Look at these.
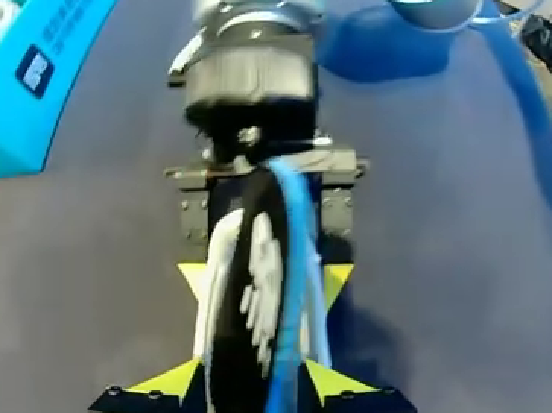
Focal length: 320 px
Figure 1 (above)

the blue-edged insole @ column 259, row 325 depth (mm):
134
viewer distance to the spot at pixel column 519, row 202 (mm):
267
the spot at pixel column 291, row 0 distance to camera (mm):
174
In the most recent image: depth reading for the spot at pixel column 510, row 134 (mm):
294
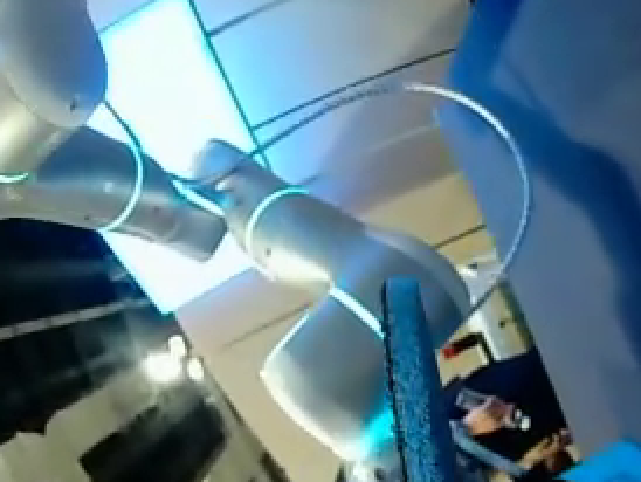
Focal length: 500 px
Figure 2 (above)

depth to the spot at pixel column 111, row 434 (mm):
4662
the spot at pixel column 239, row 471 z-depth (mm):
6302
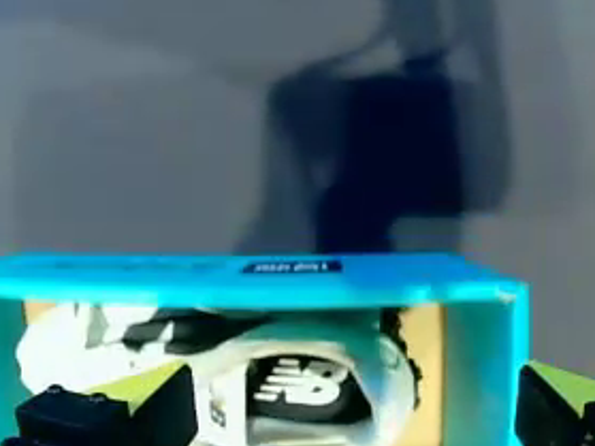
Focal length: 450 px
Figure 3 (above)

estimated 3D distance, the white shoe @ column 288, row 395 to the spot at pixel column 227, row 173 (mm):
164
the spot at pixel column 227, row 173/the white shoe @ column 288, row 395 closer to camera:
white shoe @ column 288, row 395
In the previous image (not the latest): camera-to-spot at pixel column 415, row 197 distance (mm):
2133
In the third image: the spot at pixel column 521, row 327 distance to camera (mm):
180
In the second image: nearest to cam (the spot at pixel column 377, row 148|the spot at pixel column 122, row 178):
spot at pixel column 122, row 178
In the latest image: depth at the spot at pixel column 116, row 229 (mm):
343
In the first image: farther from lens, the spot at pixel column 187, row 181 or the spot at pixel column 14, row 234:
spot at pixel column 14, row 234
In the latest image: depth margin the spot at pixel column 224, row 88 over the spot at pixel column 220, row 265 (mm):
56
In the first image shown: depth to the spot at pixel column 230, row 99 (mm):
136
